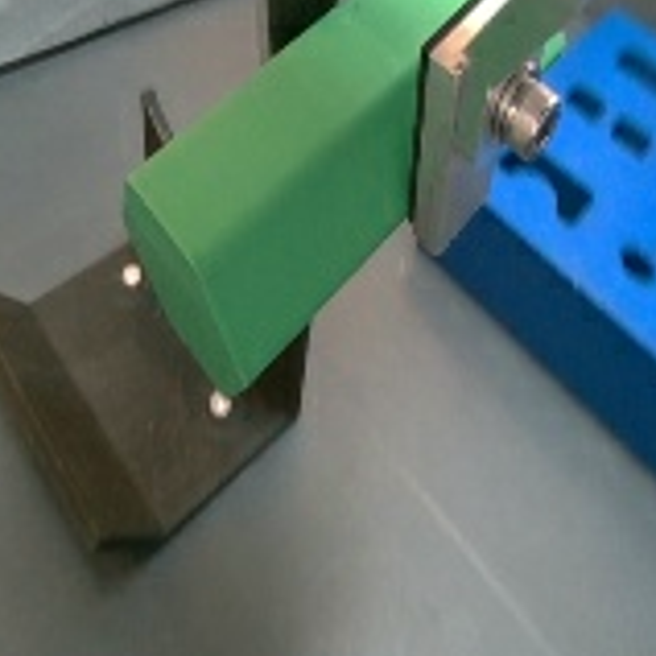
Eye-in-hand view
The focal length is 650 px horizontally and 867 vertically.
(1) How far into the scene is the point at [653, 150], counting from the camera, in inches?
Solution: 15.0 inches.
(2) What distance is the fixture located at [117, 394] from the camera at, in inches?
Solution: 11.9 inches.
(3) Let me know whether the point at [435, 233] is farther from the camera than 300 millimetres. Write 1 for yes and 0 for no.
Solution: 0
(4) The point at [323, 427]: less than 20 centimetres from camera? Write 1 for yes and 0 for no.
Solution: 0
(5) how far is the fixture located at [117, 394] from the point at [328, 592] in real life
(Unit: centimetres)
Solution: 11.7 centimetres.
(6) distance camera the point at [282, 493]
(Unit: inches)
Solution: 11.7 inches.
